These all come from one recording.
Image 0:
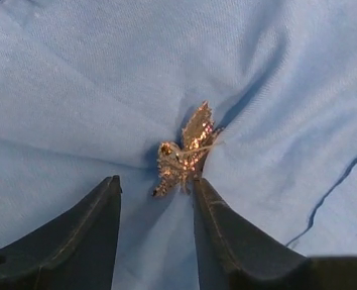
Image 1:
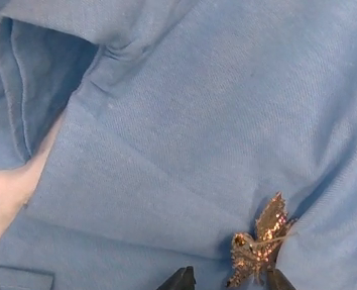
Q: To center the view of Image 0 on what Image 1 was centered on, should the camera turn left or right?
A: Left
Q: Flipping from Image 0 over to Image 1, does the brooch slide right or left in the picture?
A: Right
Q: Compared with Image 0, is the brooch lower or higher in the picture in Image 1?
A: Lower
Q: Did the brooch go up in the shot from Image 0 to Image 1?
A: No
